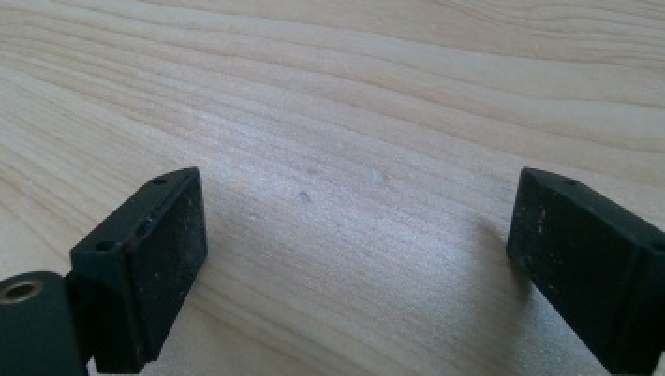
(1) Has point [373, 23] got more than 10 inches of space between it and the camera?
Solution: no
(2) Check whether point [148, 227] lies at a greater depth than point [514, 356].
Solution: no
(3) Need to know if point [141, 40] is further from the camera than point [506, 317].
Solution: yes
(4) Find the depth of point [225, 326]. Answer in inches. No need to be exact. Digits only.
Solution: 4
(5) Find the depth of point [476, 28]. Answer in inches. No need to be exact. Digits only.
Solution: 5
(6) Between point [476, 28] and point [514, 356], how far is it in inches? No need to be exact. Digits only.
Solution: 4
